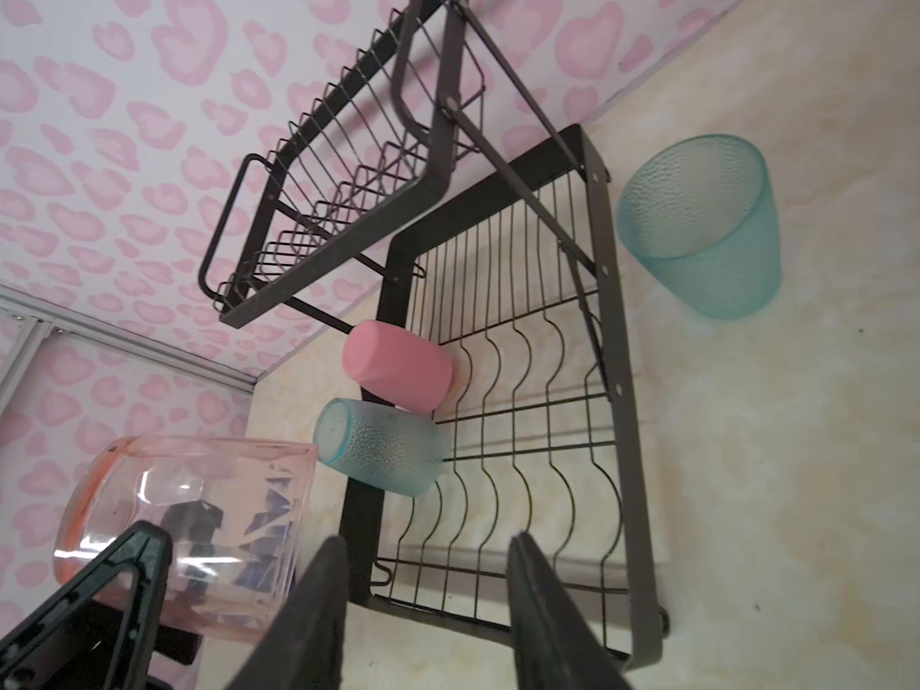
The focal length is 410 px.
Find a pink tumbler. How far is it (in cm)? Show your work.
Pixel: (398, 365)
Opposite edges: (346, 340), (447, 390)
Size in the image = sqrt((447 - 346)^2 + (390 - 340)^2) = 113 px
Real size: about 11.9 cm
Depth = focal length * real size / size in the image = 410 * 11.9 / 113 = 43.2 cm
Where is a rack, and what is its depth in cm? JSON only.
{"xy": [497, 271], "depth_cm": 49.7}
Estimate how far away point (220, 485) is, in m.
0.176
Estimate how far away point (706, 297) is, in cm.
27.0
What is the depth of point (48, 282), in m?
0.713
